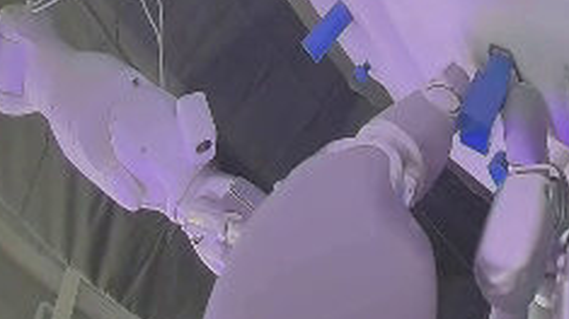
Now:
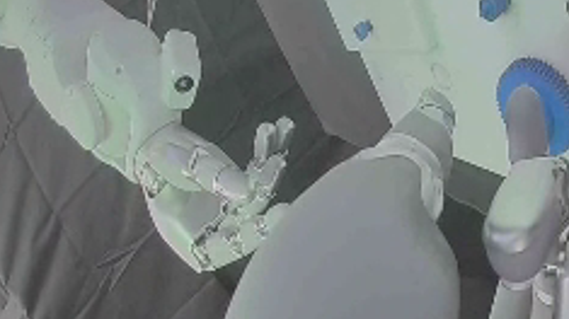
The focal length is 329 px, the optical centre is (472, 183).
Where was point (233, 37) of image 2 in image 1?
out of view
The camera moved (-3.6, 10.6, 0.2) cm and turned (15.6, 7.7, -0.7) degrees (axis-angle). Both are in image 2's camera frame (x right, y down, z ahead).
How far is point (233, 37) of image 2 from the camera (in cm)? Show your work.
Match in image 1: out of view, so can't triangulate
Estimated depth: about 78.4 cm
